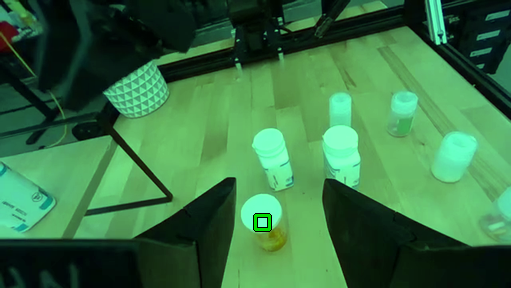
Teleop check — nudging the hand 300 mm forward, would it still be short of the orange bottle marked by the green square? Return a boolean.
false
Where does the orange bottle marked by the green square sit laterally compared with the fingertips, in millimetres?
left 6
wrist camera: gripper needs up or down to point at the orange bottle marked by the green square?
down
